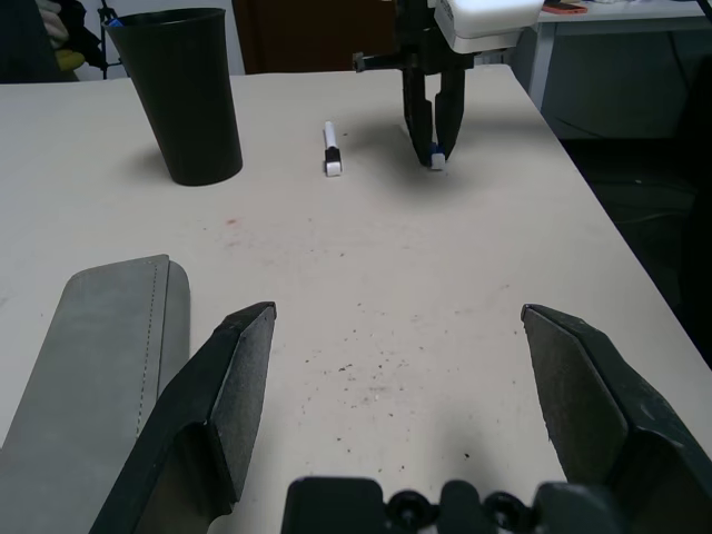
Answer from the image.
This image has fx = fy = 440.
Operator: I want to know how far the point at (365, 165) is from the camera. Reply in plain English.
Robot: Looks like 35.4 cm.
Operator: Need the farther of the point at (55, 254) and the point at (403, 295) from the camera. Reply in plain English.
Robot: Probably the point at (55, 254).
Operator: Straight-line distance, the point at (403, 295) to the point at (55, 254)? Reply in plain English.
Robot: About 22.7 cm, straight-line.
Operator: Where along the depth axis is the point at (31, 256), counting from the camera? Reply in plain English.
Robot: Somewhere near 27.7 cm.
Operator: Estimate depth: the point at (200, 274). Reply in plain English.
Robot: 25.2 cm or so.
Operator: Looking at this photo, what's the depth of the point at (473, 470)? Reply in plain English.
Robot: Approximately 15.1 cm.
Operator: Tell me the distance from the viewpoint to the point at (377, 340). Reply in plain English.
Robot: Approximately 20.2 cm.
